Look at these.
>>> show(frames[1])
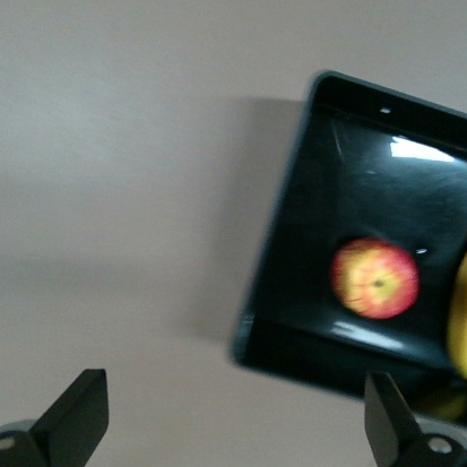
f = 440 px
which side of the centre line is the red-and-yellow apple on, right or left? Right
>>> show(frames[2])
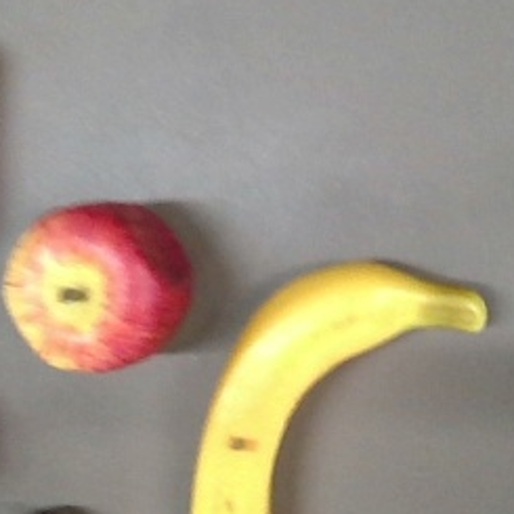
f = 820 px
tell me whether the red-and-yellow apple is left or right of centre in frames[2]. Left
